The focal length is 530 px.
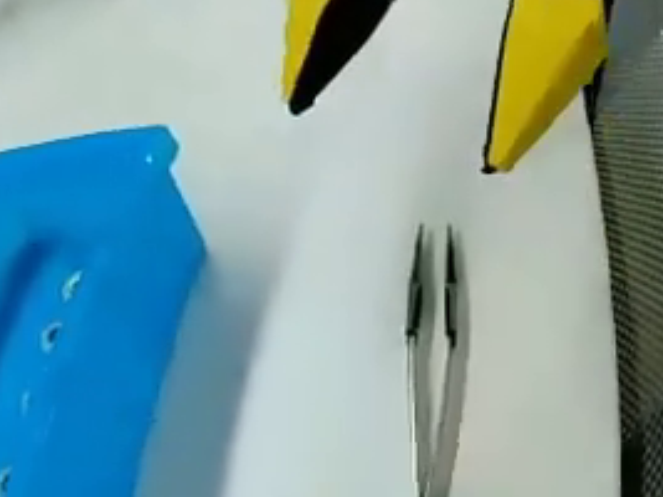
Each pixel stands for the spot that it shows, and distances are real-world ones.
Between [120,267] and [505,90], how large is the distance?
0.113m

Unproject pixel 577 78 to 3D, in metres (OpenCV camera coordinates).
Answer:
(0.053, -0.040, 0.104)

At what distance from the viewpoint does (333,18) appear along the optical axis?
0.140 meters

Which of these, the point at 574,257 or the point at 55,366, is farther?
the point at 574,257

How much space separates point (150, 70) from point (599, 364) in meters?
0.298

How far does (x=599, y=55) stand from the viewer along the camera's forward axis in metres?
0.102

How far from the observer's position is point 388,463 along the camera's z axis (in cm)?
13.8

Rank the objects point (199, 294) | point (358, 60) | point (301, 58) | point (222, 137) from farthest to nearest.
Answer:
point (358, 60), point (222, 137), point (199, 294), point (301, 58)

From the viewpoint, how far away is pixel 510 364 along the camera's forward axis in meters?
0.149

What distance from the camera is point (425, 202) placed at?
0.195 metres

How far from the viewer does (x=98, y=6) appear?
431 mm

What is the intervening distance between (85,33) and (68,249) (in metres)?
0.270

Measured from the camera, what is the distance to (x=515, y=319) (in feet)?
0.517

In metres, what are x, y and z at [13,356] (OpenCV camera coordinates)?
(-0.132, 0.040, 0.184)

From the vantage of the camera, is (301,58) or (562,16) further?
(301,58)

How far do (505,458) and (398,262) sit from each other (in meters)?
0.076

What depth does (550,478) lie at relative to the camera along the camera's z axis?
0.410 feet

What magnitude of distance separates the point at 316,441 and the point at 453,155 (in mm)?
126

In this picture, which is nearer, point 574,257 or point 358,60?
point 574,257

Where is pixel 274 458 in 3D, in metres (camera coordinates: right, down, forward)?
(-0.018, 0.060, 0.145)

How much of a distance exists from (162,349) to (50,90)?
267 mm

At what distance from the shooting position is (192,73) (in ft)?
0.962

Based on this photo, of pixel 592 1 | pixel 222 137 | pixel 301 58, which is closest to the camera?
pixel 592 1
